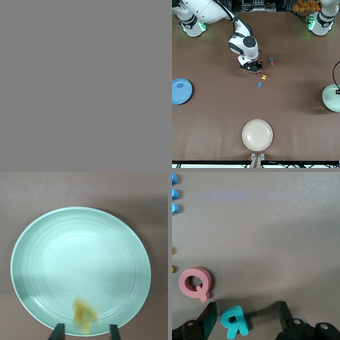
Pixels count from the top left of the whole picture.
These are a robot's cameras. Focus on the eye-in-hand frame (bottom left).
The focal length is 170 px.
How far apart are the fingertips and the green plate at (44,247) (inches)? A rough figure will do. ~6 inches
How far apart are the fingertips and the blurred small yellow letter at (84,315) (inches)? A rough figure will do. ~5 inches
